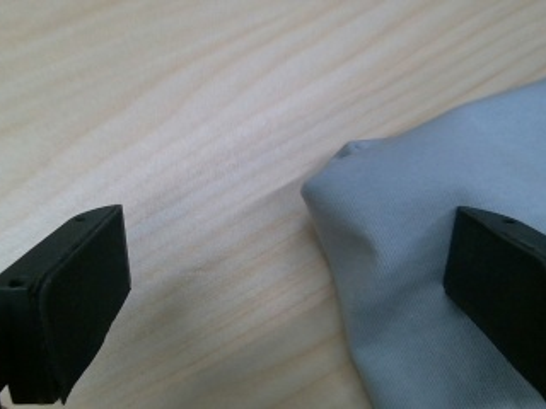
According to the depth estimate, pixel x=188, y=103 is 5.5 inches from the camera.
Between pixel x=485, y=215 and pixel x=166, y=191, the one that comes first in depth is pixel x=485, y=215.
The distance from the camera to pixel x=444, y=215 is 3.9 inches.
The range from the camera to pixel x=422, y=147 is 4.2 inches.
